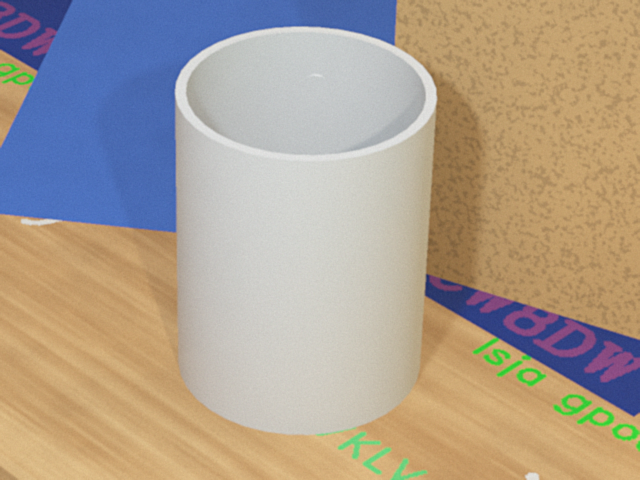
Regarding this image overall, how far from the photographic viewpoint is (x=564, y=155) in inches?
28.89

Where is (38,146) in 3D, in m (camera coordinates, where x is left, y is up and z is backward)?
(0.100, 0.033, -0.842)

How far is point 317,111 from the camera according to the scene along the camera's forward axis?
28.85 inches

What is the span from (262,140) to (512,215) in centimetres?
8.5

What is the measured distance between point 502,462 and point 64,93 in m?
0.255

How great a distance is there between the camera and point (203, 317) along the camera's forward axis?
2.311ft

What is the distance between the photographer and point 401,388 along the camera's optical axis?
0.723 metres

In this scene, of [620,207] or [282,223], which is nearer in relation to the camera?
[282,223]

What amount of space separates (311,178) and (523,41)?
0.320ft

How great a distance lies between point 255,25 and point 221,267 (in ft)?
0.816

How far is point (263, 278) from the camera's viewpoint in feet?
2.236

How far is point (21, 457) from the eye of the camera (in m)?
0.700

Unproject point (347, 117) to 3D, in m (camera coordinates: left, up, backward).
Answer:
(-0.009, 0.038, -0.731)

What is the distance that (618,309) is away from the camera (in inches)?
29.69

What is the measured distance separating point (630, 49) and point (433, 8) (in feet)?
0.212

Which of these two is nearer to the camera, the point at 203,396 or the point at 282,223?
the point at 282,223

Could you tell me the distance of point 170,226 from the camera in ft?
2.632

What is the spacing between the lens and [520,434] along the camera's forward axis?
0.715 metres

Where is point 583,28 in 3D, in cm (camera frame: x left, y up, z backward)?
(-7.9, 6.3, -70.7)

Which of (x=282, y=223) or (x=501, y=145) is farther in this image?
(x=501, y=145)
